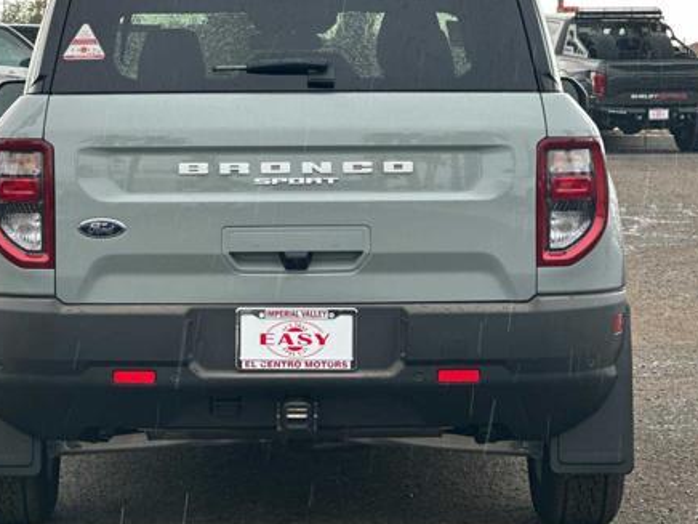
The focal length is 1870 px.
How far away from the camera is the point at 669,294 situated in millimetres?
12436

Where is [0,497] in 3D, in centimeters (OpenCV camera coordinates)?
(-107, 73, 572)

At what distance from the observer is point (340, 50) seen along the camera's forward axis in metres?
5.44

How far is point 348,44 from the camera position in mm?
5507

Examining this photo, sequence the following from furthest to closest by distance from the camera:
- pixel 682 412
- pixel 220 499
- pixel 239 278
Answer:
1. pixel 682 412
2. pixel 220 499
3. pixel 239 278

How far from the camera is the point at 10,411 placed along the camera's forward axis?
208 inches

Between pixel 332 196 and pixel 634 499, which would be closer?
pixel 332 196

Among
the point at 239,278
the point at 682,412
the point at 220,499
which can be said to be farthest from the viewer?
the point at 682,412

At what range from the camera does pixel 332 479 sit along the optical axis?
21.8 feet

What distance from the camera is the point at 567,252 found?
522cm

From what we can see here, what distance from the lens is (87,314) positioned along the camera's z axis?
5.12 metres

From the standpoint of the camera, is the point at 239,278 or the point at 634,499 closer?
the point at 239,278

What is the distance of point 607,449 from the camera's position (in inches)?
215

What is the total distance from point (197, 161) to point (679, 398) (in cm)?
391

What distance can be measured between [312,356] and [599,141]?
1.00m

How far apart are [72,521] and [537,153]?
1.97 metres

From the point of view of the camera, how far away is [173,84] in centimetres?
522

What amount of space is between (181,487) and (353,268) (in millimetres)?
1653

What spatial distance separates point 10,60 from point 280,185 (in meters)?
18.1

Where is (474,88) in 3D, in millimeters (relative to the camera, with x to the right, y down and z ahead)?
(353, -486, 5247)

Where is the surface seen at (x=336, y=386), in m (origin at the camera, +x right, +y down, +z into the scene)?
(-0.03, 0.34, 5.14)

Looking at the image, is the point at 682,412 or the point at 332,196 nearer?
the point at 332,196

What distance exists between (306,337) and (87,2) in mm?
1151
